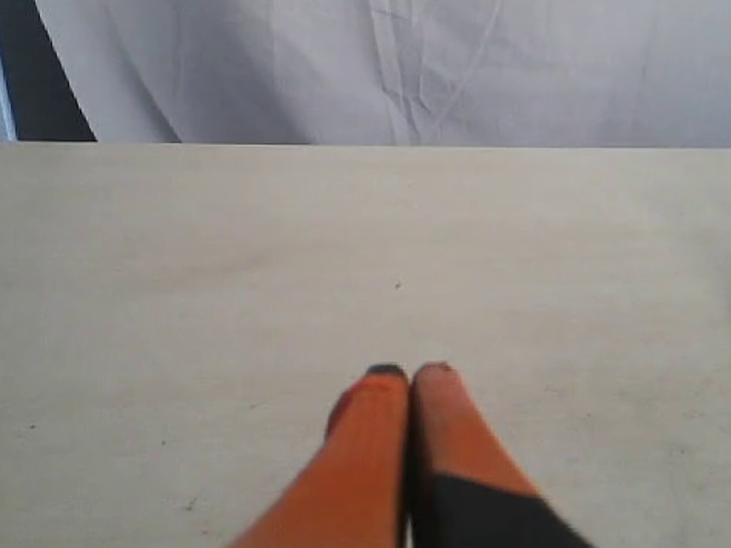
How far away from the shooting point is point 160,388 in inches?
16.17

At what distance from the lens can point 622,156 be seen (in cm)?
69.0

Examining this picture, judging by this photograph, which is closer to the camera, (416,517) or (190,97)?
(416,517)

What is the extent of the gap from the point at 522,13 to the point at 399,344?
17.61 inches

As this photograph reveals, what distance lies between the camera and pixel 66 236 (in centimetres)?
53.8

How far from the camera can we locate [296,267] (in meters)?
0.511

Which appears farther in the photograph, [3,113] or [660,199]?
[3,113]

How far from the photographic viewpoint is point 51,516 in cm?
34.4

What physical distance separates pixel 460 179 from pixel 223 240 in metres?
0.213

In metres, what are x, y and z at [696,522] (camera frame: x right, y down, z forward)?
(0.149, 0.111, 0.345)

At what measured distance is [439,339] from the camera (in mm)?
449

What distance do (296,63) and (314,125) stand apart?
0.070 m

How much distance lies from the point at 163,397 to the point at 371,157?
33.0 cm

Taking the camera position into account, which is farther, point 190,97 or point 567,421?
point 190,97

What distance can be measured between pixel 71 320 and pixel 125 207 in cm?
14.0

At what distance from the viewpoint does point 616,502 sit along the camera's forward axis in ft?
1.160

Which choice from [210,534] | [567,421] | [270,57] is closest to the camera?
[210,534]

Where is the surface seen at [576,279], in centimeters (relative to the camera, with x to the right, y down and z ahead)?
(14.3, 0.4, 50.9)

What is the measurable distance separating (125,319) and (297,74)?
37.3 centimetres

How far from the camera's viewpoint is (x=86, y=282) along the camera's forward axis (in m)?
0.490

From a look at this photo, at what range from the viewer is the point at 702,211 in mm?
600

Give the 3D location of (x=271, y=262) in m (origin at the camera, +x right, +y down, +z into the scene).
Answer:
(-0.063, -0.008, 0.516)

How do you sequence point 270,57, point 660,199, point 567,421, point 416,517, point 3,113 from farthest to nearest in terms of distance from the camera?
point 3,113 → point 270,57 → point 660,199 → point 567,421 → point 416,517
